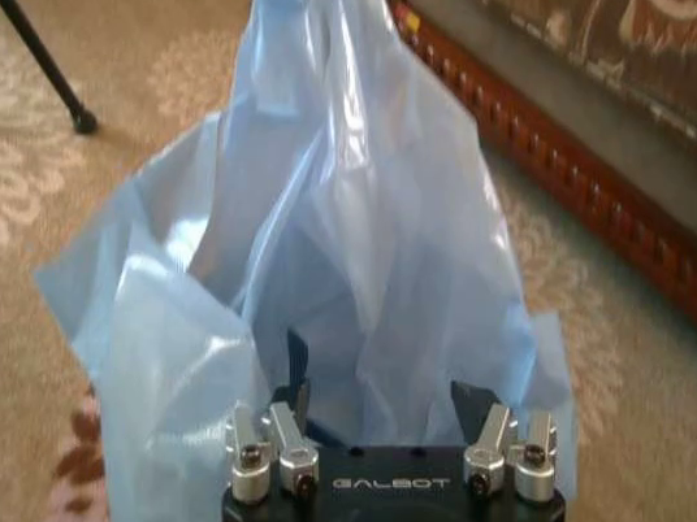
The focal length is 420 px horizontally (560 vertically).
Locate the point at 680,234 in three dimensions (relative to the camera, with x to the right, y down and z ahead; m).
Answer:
(0.510, -0.031, 0.637)

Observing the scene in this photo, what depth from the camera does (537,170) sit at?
74.5 centimetres

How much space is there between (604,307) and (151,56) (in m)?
0.889

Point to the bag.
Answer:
(325, 226)

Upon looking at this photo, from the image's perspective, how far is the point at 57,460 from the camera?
39.7cm

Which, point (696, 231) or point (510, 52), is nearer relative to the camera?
point (696, 231)

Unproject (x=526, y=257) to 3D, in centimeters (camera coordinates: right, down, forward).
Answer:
(32.0, -0.4, 75.5)

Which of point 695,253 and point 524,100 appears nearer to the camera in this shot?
point 695,253

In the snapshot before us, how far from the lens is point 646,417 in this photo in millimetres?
622

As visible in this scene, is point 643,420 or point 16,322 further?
point 643,420

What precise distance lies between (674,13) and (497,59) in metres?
0.278

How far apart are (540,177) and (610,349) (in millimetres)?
247

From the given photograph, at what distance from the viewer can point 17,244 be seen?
1.688 ft

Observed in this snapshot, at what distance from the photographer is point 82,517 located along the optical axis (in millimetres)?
376

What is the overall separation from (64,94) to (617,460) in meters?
0.877

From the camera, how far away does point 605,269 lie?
2.609 feet

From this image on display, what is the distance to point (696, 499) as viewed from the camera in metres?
0.562

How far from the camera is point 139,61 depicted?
0.771 metres
